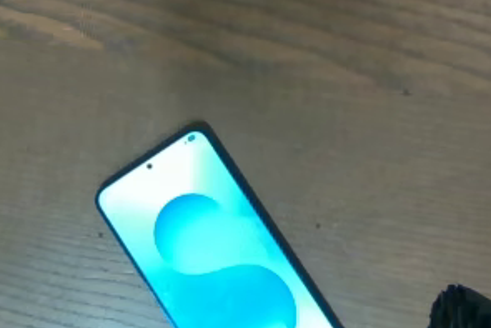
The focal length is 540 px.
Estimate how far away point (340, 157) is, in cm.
31.1
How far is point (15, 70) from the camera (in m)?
0.320
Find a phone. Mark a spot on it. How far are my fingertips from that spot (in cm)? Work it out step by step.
Where the fingertips would meet: pixel (185, 319), depth ≈ 9.5 cm
Phone: pixel (247, 310), depth ≈ 29.6 cm
Ahead = object depth - fingertip depth = 29.6 - 9.5 = 20.1 cm
Right of the fingertips ≈ 3.2 cm
Down from the fingertips ≈ 6.7 cm
Total distance = √(ahead² + right² + down²) = √(20.1² + 3.2² + 6.7²) = 21.4 cm
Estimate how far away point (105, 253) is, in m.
0.308
